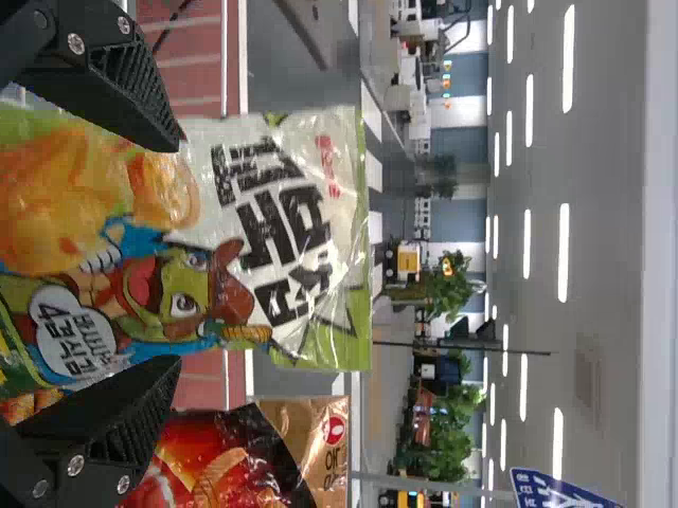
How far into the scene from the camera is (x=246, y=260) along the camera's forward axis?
0.710 feet

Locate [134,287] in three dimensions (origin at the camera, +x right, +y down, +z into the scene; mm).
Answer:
(-101, 17, 201)

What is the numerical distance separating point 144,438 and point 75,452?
32mm

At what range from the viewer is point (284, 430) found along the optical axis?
0.719ft

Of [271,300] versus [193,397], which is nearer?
[271,300]

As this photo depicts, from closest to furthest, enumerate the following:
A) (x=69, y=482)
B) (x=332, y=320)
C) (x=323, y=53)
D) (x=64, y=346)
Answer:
(x=69, y=482), (x=64, y=346), (x=332, y=320), (x=323, y=53)

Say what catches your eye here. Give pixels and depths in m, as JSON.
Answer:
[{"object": "brown-and-red bag", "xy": [250, 455], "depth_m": 0.213}, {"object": "green-and-white bag", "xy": [238, 227], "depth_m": 0.219}]

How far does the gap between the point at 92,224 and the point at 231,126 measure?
0.295 ft

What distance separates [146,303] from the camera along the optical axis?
0.201 meters

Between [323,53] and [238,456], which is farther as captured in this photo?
[323,53]

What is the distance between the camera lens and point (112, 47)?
0.111m

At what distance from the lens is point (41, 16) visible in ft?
0.292

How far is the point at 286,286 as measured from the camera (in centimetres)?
22.4

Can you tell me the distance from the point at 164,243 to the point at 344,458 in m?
0.152

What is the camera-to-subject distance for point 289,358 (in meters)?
0.237

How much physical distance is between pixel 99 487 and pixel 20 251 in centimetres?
14.0

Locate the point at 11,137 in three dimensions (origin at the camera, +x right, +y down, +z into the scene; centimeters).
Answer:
(-16.2, -5.6, 20.1)

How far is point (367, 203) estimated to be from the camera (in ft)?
0.872
